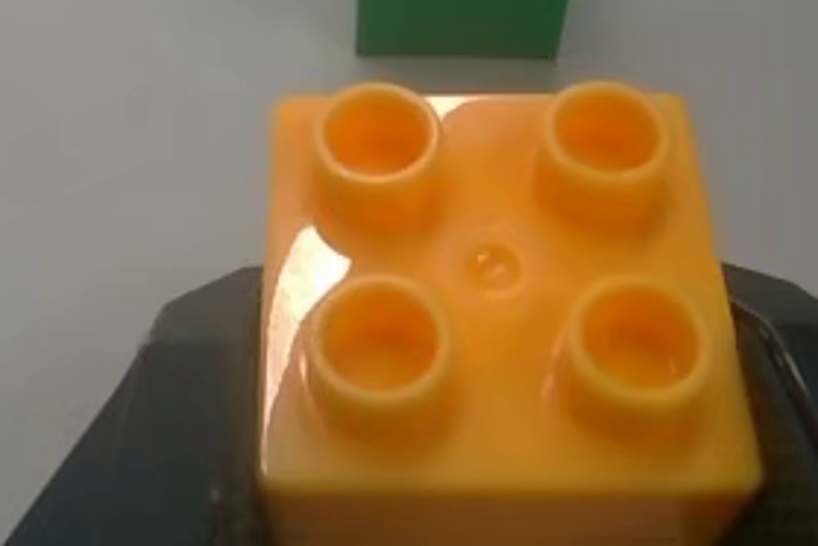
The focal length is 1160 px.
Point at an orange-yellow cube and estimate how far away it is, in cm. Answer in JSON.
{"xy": [508, 430], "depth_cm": 7.3}
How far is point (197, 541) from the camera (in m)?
0.063
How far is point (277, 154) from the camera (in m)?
0.090
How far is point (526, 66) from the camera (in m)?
0.168
